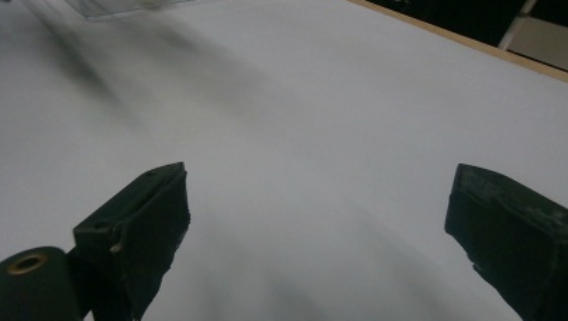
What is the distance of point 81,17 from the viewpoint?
329mm

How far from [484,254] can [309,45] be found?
293 mm

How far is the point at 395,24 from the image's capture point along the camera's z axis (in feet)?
1.317

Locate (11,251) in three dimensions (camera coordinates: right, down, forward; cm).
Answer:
(-11.9, 4.0, 13.4)

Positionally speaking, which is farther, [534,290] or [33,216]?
[33,216]

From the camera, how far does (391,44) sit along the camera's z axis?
1.152 feet

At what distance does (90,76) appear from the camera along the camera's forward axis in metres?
0.247

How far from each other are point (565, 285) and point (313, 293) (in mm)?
95

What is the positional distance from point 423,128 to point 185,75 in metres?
0.200

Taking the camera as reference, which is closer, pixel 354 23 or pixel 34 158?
pixel 34 158

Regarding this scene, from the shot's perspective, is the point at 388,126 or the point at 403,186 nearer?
the point at 403,186

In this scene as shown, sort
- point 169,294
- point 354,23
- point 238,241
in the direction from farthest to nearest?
point 354,23
point 238,241
point 169,294

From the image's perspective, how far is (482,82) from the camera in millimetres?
303

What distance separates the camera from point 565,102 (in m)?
0.288

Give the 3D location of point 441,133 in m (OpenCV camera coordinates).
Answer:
(0.121, -0.021, 0.234)

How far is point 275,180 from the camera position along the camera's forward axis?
0.183 metres

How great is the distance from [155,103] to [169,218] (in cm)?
17.6

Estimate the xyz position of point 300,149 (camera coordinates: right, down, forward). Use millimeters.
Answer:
(11, -7, 205)

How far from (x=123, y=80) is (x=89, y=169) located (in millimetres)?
100

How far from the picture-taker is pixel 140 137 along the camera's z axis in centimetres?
20.0

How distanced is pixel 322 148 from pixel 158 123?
11.4cm

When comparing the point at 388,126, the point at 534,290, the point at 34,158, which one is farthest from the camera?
the point at 388,126

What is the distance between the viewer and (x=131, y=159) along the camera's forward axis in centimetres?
18.5
